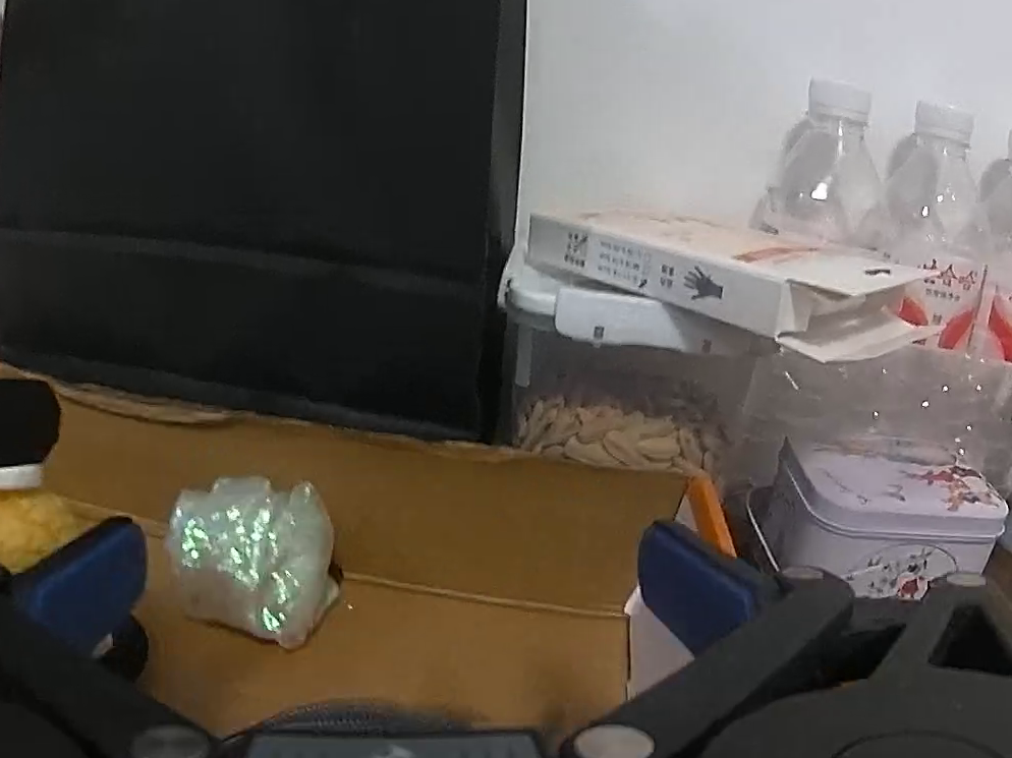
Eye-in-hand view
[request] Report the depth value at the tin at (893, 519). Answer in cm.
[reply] 24.9 cm.
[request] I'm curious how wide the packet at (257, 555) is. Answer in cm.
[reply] 6.0 cm.
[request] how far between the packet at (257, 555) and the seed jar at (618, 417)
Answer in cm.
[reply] 15.4 cm.
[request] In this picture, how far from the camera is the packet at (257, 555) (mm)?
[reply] 249 mm.
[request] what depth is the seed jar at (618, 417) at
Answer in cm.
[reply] 30.1 cm.
